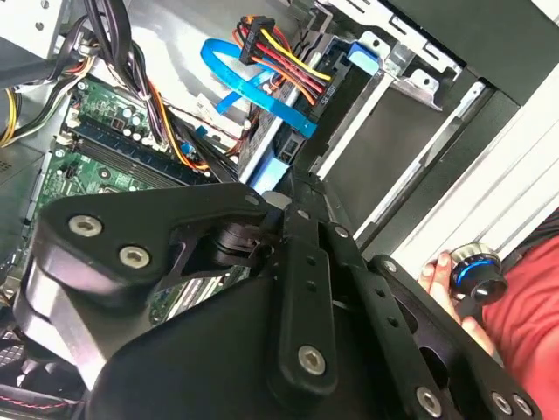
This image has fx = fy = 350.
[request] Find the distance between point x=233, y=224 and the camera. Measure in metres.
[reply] Estimated at 0.111m.
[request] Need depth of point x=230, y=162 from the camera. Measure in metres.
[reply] It's roughly 0.290m from the lens.
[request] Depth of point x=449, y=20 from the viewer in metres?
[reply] 0.159m from the camera.
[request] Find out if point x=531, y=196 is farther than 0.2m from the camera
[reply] Yes.
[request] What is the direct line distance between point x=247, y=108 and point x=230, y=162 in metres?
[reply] Around 0.073m.
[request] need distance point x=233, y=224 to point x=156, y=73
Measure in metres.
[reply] Estimated: 0.267m.
